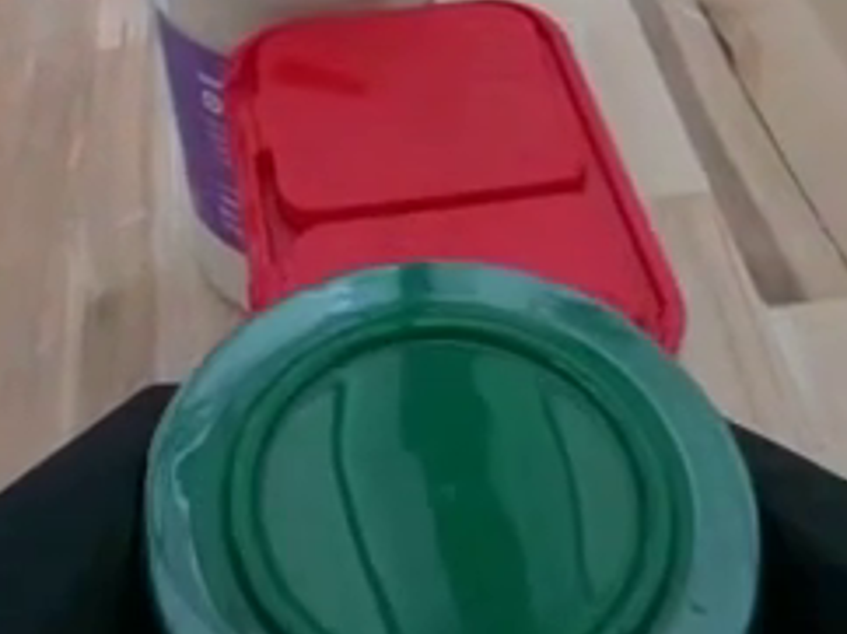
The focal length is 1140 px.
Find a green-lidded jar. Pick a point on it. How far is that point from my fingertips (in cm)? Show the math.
Where the fingertips would meet: pixel (428, 446), depth ~ 10.9 cm
Green-lidded jar: pixel (449, 516), depth ~ 8.0 cm
Ahead = object depth - fingertip depth = 8.0 - 10.9 = -2.9 cm
Right of the fingertips ~ -0.1 cm
Down from the fingertips ~ 0.0 cm
Straight-line distance = sqrt(ahead**2 + right**2 + down**2) = sqrt((-2.9)**2 + (-0.1)**2 + 0.0**2) = 2.9 cm
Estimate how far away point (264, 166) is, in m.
0.143
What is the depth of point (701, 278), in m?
0.229
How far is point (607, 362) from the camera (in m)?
0.087
